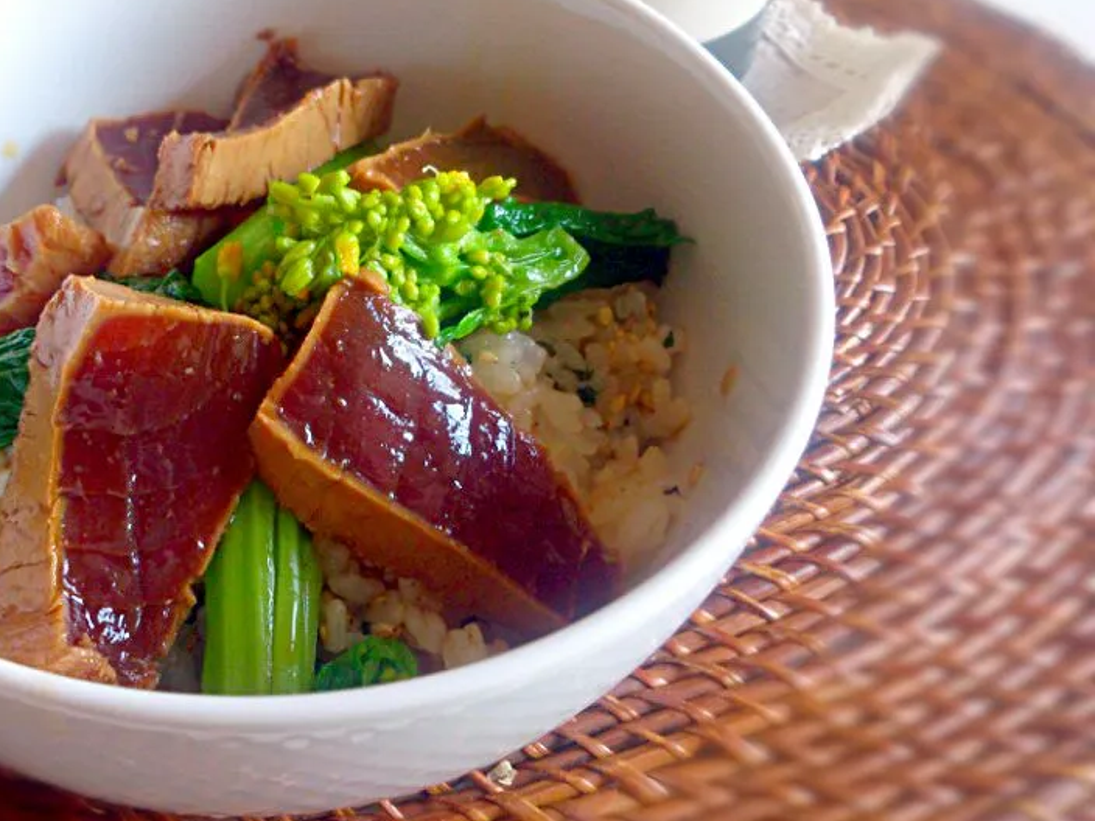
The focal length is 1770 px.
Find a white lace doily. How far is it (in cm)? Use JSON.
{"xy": [829, 75], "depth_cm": 29.2}
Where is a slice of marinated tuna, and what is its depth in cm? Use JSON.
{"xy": [123, 476], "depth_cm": 21.0}
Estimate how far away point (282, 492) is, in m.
0.21
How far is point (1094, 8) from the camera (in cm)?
38.5
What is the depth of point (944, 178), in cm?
29.6
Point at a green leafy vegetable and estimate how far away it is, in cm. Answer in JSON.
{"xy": [403, 254], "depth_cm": 22.5}
